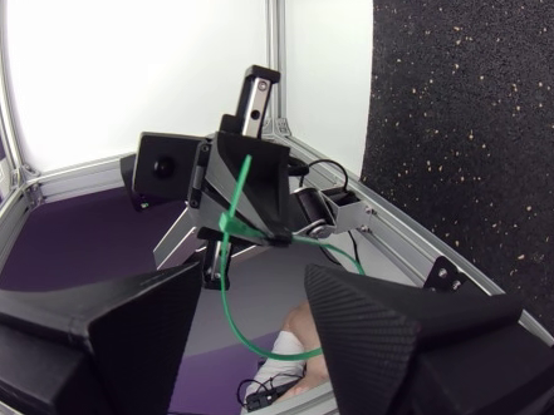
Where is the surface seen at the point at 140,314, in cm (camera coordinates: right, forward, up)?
(-3.3, 6.1, -2.7)

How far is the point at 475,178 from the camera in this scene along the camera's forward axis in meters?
0.30

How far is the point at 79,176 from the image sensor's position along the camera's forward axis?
0.62 metres

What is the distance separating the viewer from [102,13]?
46.9 centimetres

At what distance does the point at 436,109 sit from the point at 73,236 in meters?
1.93

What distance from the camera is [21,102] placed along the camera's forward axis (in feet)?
1.55

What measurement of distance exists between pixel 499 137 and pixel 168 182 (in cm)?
35.0

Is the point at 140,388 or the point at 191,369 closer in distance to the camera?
the point at 140,388

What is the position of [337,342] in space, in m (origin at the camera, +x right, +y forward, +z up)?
(0.020, 0.085, -0.044)

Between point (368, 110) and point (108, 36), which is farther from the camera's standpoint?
point (108, 36)

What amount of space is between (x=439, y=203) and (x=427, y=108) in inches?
5.36

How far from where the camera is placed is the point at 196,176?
0.616 ft

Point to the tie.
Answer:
(231,222)

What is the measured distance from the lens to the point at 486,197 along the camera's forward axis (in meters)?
0.29

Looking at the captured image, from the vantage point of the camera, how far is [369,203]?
1.577 feet

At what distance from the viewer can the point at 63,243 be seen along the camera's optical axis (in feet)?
4.68

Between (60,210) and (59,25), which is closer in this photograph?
(59,25)

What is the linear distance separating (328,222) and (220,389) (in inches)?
46.38
